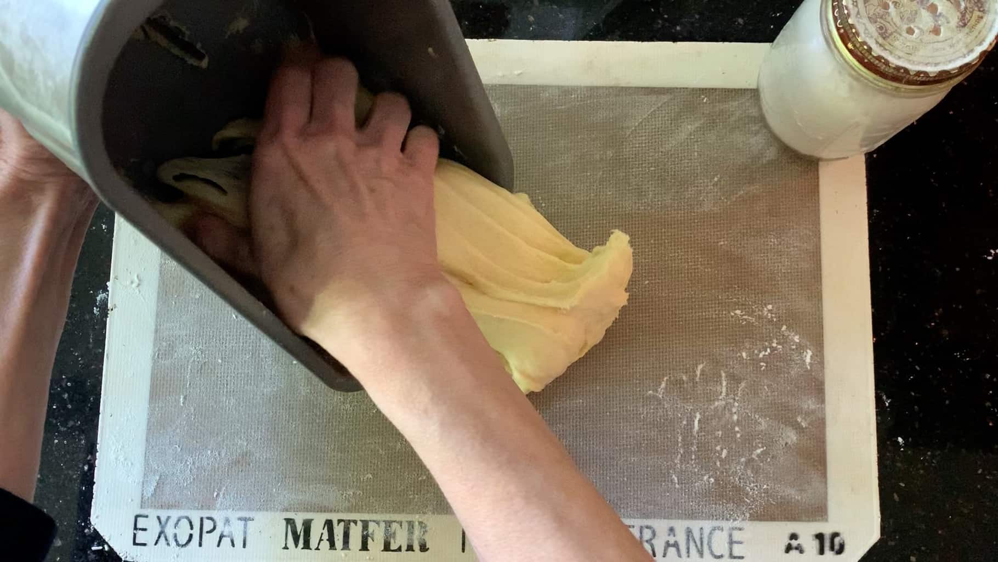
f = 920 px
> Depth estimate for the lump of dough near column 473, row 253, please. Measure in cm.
40.8 cm
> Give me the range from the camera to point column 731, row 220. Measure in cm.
46.6 cm
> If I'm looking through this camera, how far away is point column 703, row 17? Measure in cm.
50.7 cm
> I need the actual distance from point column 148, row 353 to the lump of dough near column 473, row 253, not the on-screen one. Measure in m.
0.184 m
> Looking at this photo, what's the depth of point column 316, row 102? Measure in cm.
39.0 cm
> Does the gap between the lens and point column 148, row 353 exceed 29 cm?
Yes
